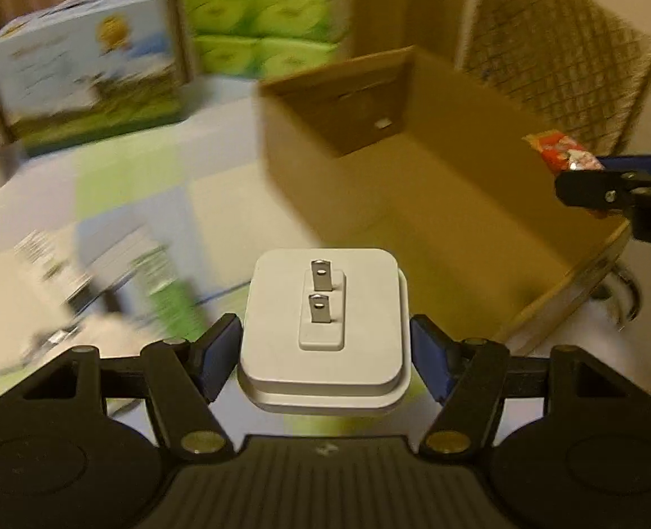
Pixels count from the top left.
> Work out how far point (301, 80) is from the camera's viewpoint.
Its depth is about 0.407 metres.
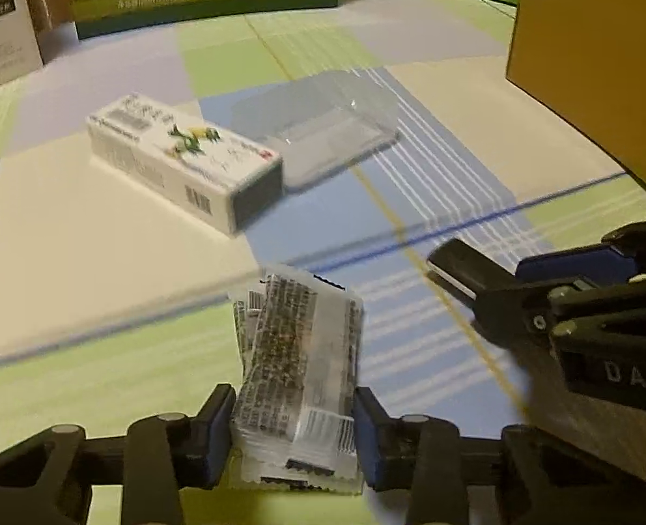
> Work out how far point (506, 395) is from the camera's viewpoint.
Its depth is about 0.174 metres.
